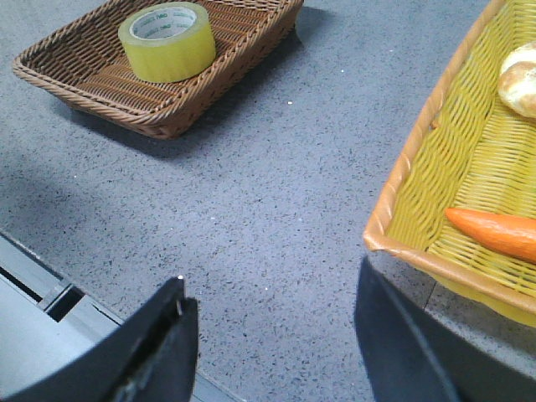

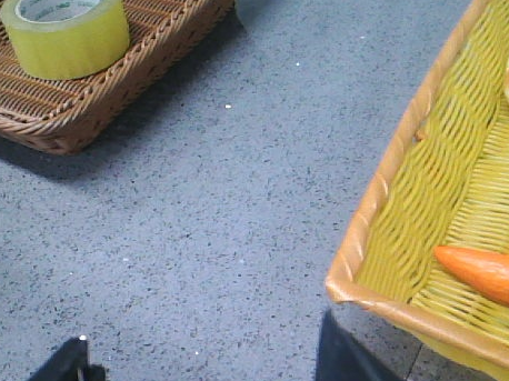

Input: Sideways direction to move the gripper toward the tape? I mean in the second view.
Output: left
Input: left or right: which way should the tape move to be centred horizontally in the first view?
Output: right
